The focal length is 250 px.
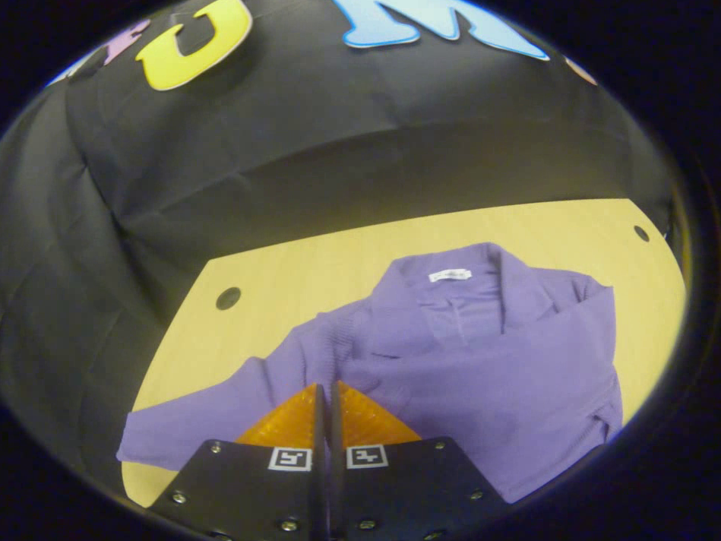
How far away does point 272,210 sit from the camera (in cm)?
44.6

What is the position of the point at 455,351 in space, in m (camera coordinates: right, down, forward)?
(0.096, 0.089, 0.217)

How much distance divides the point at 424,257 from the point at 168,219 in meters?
0.60

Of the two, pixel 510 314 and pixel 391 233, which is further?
pixel 391 233

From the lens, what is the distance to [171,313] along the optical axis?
711 millimetres

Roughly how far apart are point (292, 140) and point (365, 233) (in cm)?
22.9

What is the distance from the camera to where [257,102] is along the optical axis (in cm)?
28.3

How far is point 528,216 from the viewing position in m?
0.36

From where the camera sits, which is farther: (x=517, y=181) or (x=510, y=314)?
(x=517, y=181)

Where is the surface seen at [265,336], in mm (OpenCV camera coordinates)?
(-126, 102, 299)

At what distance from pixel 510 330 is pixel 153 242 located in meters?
0.83

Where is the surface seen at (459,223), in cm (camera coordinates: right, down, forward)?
(17.6, -9.4, 40.0)

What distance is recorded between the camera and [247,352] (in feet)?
0.93

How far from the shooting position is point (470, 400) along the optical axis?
16.9 centimetres

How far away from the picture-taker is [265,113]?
0.30m

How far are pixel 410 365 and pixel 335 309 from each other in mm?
126

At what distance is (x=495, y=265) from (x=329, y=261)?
25.7 centimetres

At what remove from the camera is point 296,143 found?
13.50 inches

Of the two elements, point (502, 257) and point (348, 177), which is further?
point (348, 177)

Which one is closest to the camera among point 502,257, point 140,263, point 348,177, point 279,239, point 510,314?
point 510,314

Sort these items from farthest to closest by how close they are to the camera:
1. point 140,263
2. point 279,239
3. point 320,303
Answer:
point 140,263
point 279,239
point 320,303

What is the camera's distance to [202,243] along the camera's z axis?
520 mm

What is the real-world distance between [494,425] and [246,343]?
0.31 metres
